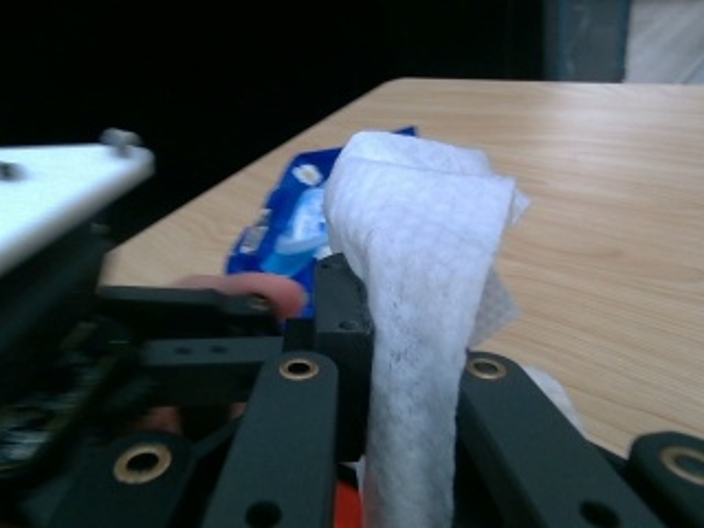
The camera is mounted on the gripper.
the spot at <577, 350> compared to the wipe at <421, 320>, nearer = the wipe at <421, 320>
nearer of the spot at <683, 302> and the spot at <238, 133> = the spot at <683, 302>
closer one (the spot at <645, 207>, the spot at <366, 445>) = the spot at <366, 445>
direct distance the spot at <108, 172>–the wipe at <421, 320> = 7.4 centimetres
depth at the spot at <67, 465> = 10.8 centimetres
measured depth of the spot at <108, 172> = 10.1 centimetres
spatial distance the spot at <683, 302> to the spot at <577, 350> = 6.1 centimetres
